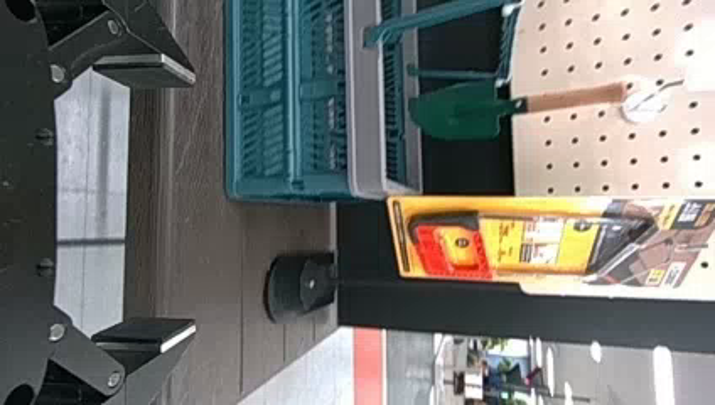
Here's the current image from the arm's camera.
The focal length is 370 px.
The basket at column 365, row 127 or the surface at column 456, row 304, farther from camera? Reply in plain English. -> The surface at column 456, row 304.
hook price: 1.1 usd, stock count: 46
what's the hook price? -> 1.1 usd
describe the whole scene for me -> the view is turned sideways, with black gripper fingers at one edge over a dark wood-look surface. there are teal and grey plastic baskets, and a green trowel and a yellow and black packaged item up against a pegboard. a bright indoor space with some plants shows in the background.
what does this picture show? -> a sideways view from a gripper of plastic baskets on a dark surface, next to a pegboard with a garden trowel and a packaged tool-like item.
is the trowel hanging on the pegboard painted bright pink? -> no, its blade is green and its handle is wooden.
